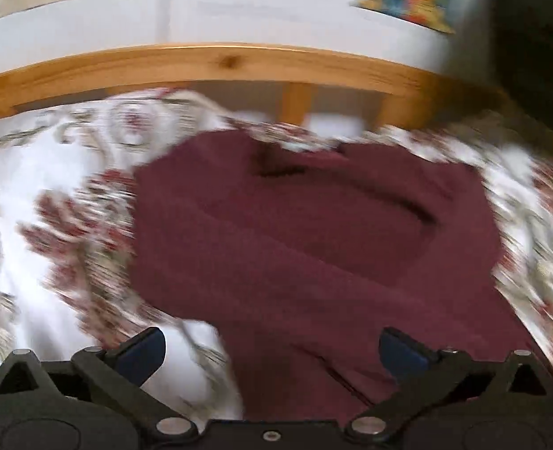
farther from camera (the spot at x=332, y=232 vs the spot at x=309, y=31) ... the spot at x=309, y=31
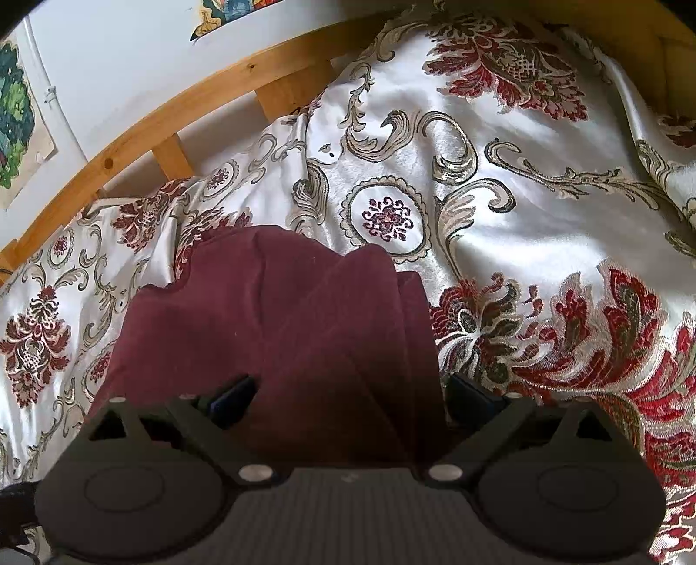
farther from camera (the spot at x=330, y=202 vs the spot at x=530, y=151) ... the spot at x=330, y=202
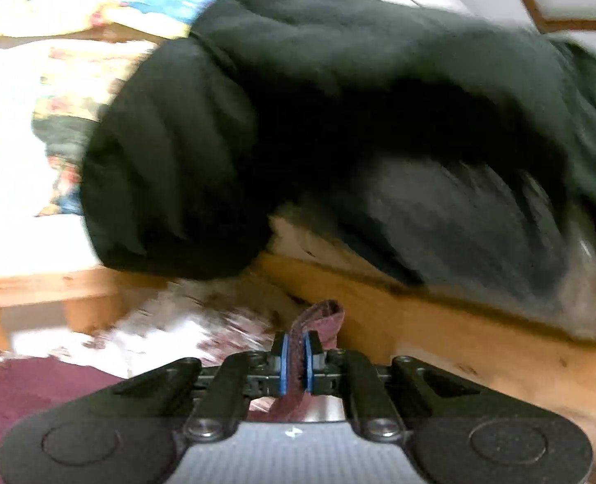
farther from camera (the spot at x=154, y=438 vs the spot at x=434, y=59) ... the spot at x=434, y=59
